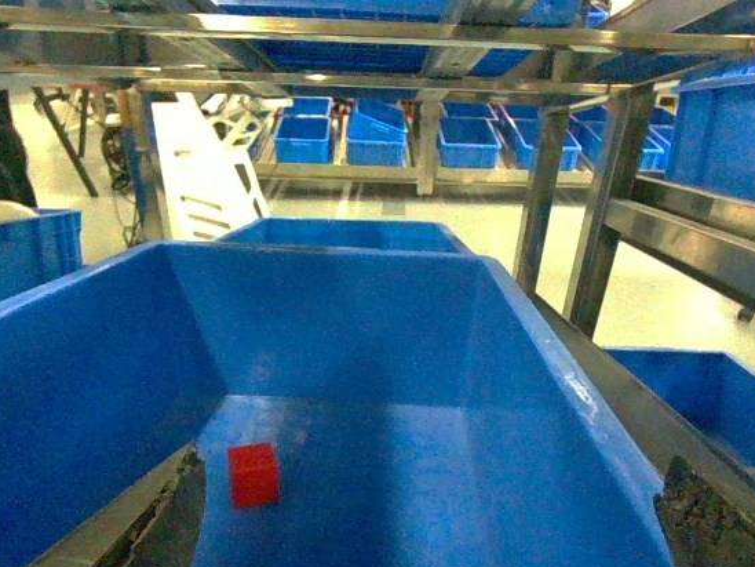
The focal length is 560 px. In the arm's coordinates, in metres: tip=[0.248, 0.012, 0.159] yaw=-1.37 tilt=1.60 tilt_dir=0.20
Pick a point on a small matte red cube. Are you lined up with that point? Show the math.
Small matte red cube: at (254, 472)
Spot straight below the gripper: below the picture
Error right in the picture ≈ -0.107 m
Error up in the picture ≈ 0.247 m
Picture right, in the arm's axes = (cos(yaw), sin(yaw)) = (cos(-1.37), sin(-1.37)) = (0.199, -0.980)
Picture up, in the arm's axes = (-sin(yaw), cos(yaw)) = (0.980, 0.199)
Move = error right × picture right + error up × picture up = -0.107 × (0.199, -0.980) + 0.247 × (0.980, 0.199) = (0.221, 0.154) m
New position = tip + move = (0.248, 0.012) + (0.221, 0.154) = (0.469, 0.166) m
Length of the move = √(0.221² + 0.154²) = 0.269 m
Lined up (within 0.02 m)? 0.269 ≥ 0.02, so no
